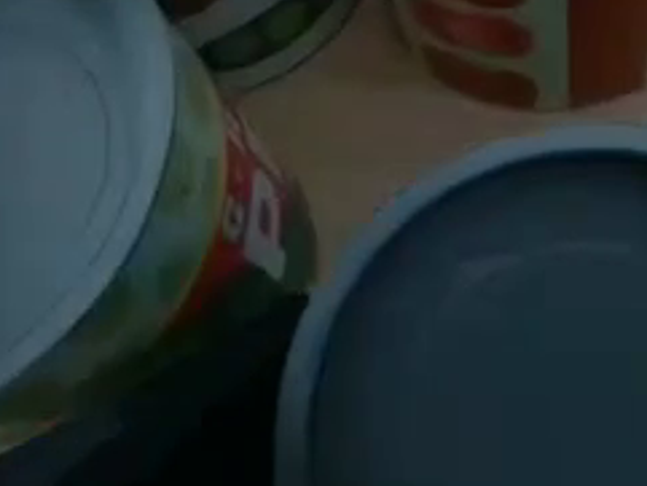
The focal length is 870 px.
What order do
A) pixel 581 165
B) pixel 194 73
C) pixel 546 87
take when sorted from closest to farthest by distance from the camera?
pixel 581 165 → pixel 194 73 → pixel 546 87

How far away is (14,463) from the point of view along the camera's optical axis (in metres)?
0.070

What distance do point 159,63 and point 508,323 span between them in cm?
4.8

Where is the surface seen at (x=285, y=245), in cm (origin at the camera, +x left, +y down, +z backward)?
(0.5, 0.0, -13.5)

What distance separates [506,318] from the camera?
0.304 ft

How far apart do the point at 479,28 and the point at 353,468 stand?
0.068 metres

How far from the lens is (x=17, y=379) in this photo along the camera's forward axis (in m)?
0.095

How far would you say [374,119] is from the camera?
0.155 metres

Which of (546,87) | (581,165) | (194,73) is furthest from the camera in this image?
(546,87)

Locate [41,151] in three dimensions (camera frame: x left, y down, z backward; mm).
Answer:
(32, -11, -110)

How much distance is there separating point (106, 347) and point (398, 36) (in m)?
0.084

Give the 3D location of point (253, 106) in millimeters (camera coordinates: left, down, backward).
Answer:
(12, -25, -162)

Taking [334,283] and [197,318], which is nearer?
[334,283]

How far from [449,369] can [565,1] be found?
0.182ft

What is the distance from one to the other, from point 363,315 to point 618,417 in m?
0.029

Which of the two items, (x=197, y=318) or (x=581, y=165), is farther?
(x=197, y=318)

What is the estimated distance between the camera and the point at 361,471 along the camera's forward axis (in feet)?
0.308

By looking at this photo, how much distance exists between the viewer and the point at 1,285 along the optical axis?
0.346ft

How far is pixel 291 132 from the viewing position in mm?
159

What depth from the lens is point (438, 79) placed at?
15.3 centimetres

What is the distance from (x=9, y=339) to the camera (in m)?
0.102

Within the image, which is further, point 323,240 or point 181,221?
point 323,240
